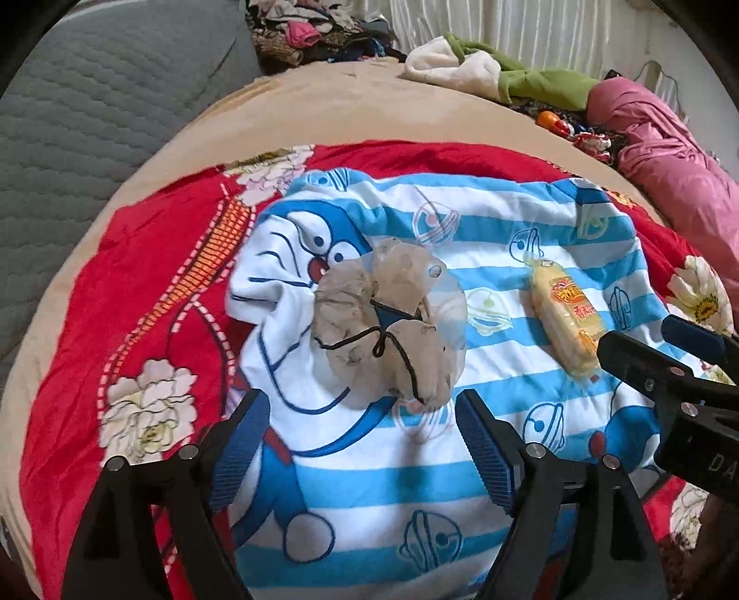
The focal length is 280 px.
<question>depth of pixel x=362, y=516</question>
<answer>Approx. 12 cm</answer>
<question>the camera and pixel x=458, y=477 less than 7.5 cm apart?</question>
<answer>No</answer>
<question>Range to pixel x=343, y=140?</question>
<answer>Approx. 34 cm</answer>
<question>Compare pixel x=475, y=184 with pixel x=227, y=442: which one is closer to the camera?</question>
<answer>Pixel x=227, y=442</answer>
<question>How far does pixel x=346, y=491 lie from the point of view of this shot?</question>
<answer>Approx. 13 cm</answer>
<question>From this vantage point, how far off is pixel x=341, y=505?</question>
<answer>Approx. 12 cm</answer>
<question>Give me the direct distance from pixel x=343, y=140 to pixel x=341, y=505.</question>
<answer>Approx. 40 cm</answer>
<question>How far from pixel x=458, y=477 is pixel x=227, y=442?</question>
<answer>Approx. 12 cm</answer>
